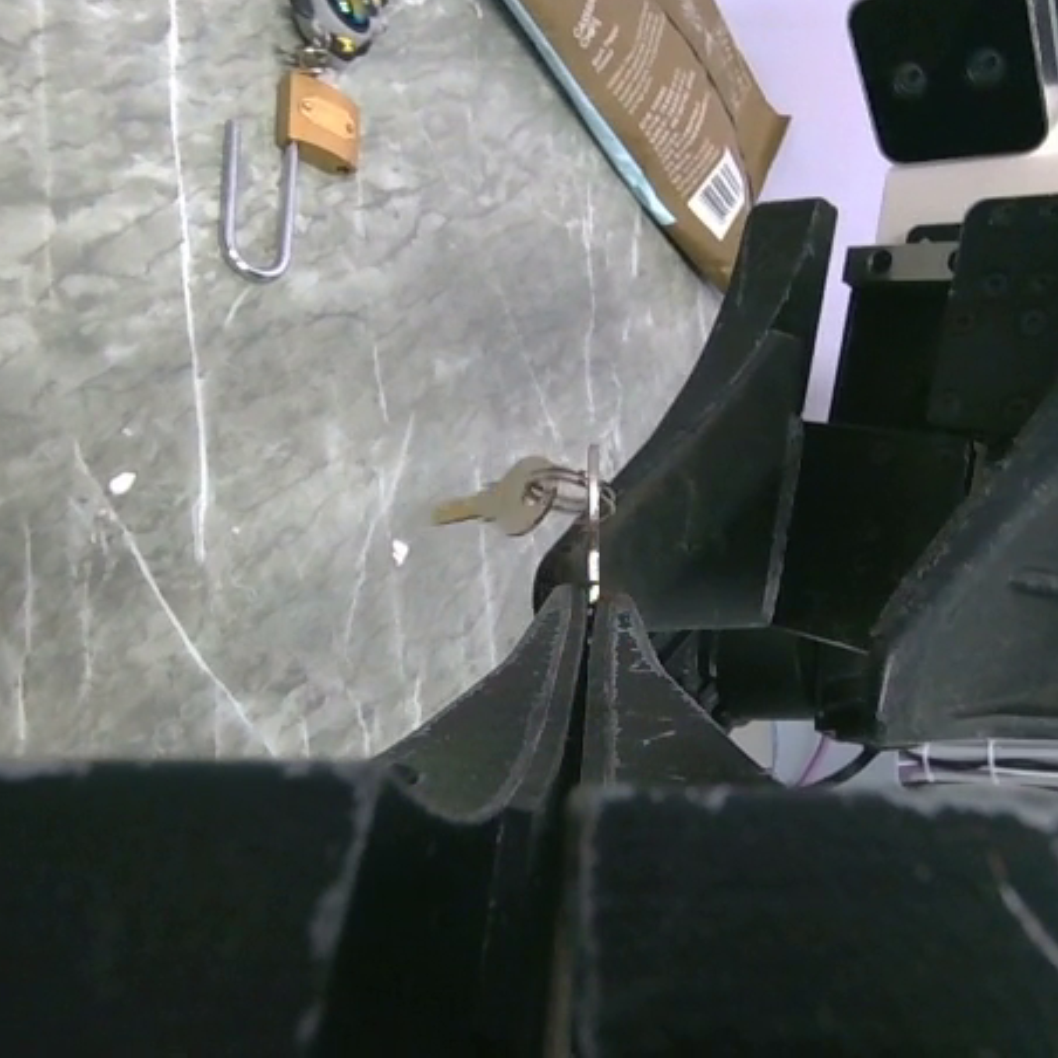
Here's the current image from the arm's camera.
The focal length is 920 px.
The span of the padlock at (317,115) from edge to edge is 3.0 cm.
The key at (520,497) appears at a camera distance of 15.1 cm.
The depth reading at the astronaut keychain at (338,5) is 32.7 cm.
